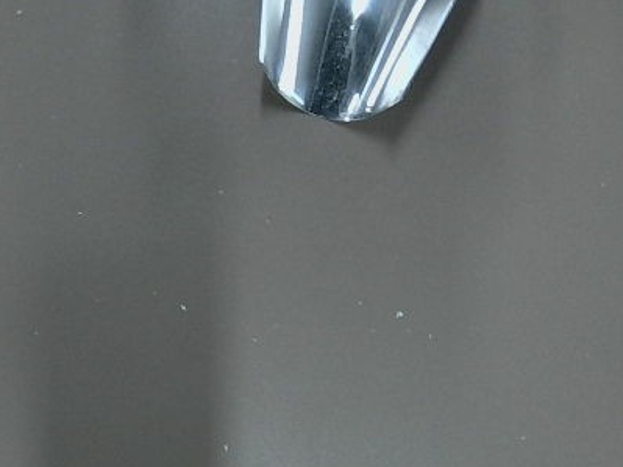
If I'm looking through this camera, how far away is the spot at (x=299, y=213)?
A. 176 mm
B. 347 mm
B
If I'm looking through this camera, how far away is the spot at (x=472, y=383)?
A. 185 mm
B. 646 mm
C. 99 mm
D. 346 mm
D
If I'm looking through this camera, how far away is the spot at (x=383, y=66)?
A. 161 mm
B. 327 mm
B
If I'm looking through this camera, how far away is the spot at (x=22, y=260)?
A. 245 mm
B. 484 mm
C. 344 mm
C
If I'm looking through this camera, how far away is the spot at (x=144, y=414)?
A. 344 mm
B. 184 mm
A
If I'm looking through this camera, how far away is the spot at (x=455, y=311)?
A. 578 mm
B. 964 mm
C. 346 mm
C
